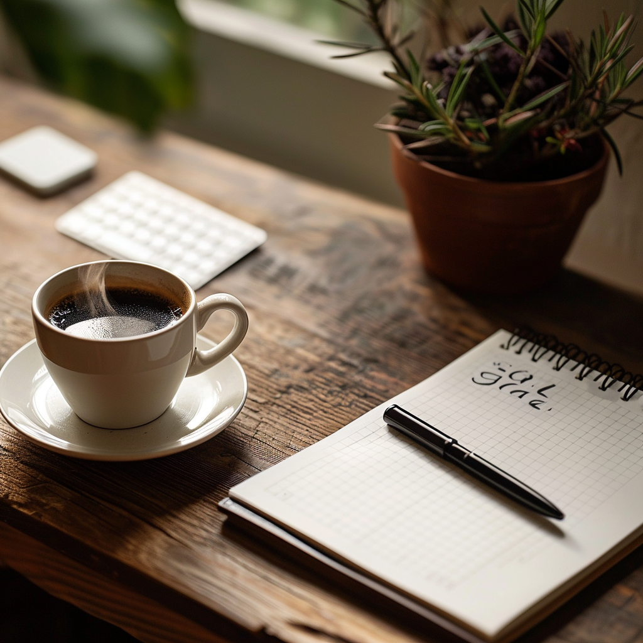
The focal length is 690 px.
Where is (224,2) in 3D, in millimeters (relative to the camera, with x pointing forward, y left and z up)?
(1582, 221, 727)

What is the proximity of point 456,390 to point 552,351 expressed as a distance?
0.14 meters

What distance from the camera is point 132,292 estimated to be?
0.64 meters

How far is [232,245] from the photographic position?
938 millimetres

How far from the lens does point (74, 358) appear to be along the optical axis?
1.82 ft

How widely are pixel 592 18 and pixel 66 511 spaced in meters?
0.86

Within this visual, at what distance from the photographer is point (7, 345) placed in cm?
74

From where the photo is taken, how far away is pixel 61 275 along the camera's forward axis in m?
0.61

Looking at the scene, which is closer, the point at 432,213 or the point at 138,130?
the point at 432,213

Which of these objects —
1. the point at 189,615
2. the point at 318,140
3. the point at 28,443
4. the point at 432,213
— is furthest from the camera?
the point at 318,140

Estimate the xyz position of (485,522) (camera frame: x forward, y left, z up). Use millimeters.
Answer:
(546, -129, -158)

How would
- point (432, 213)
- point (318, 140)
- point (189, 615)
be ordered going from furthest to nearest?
point (318, 140), point (432, 213), point (189, 615)

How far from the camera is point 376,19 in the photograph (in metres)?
0.79

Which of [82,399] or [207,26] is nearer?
[82,399]

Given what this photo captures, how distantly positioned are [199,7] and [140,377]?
1.25m

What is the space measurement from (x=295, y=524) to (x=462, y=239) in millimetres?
439

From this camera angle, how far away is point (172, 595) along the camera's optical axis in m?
0.52

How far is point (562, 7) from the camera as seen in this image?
932 millimetres

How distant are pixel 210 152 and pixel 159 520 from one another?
2.50 ft

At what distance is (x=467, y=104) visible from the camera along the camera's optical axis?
804 millimetres

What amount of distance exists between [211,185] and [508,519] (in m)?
0.73

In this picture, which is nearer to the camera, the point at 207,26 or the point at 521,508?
the point at 521,508

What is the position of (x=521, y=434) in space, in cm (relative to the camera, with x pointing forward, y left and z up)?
(64, -18, -10)
